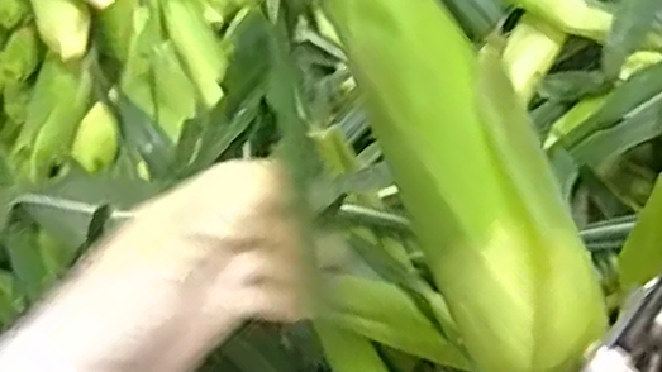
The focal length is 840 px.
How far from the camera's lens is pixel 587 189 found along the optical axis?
0.54 m

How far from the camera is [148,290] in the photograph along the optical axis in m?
0.33

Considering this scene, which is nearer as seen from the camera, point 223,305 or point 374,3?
point 374,3

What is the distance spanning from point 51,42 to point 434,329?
680mm

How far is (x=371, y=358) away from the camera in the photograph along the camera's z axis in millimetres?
474

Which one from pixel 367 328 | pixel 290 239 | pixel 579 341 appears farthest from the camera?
pixel 367 328

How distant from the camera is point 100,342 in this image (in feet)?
1.07

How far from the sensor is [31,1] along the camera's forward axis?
98.8cm

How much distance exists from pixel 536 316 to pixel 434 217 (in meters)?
0.05

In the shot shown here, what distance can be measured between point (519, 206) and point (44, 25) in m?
0.80

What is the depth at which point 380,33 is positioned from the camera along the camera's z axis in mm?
330

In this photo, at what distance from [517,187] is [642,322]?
65mm

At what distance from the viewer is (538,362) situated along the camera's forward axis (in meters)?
0.32

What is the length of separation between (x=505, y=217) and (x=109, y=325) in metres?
0.16

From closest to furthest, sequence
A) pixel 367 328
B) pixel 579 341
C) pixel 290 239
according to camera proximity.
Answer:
pixel 579 341 < pixel 290 239 < pixel 367 328

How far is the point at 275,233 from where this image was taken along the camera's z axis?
15.57 inches

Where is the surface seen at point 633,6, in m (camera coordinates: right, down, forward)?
(0.208, -0.123, 0.559)

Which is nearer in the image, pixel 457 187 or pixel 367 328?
pixel 457 187

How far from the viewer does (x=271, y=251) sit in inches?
15.63

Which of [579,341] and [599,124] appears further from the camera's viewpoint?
[599,124]

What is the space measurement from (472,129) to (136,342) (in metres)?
0.15

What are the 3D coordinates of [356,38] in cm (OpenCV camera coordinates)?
(1.0, -6.0, 33.5)

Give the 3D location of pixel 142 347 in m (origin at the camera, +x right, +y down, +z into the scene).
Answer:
(-0.072, 0.061, 0.330)
